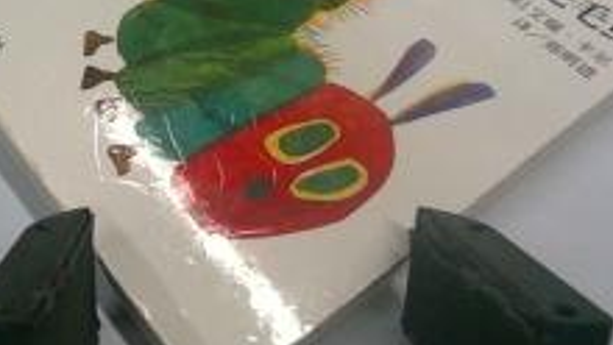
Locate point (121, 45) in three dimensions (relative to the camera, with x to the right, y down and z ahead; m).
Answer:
(-0.038, -0.026, 0.122)

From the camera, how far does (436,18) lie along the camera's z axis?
13.7 centimetres

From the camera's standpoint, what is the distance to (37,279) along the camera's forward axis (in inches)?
2.61

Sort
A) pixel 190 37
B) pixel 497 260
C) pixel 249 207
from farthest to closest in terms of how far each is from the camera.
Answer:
1. pixel 190 37
2. pixel 249 207
3. pixel 497 260

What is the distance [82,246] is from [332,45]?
0.232 feet

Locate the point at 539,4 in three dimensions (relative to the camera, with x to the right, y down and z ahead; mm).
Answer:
(49, -36, 145)

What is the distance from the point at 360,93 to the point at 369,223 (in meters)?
0.03

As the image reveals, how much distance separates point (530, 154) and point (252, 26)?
0.06 meters

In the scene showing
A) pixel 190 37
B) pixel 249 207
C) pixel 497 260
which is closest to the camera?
pixel 497 260

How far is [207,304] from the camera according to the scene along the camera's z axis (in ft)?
0.30

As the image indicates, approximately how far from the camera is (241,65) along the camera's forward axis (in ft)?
0.40

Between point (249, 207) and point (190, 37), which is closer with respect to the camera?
point (249, 207)

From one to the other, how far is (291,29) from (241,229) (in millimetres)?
50

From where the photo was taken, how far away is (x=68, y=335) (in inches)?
2.78

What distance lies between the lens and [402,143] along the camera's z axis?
11.3 centimetres

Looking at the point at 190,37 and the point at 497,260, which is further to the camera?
the point at 190,37

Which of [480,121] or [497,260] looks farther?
[480,121]

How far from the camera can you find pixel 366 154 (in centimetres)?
11.0

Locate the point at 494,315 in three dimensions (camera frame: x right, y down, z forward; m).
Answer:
(0.021, 0.017, 0.073)

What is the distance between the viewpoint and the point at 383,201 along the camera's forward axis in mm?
106

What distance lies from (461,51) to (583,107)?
0.99 inches

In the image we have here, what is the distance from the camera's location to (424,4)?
0.14 metres
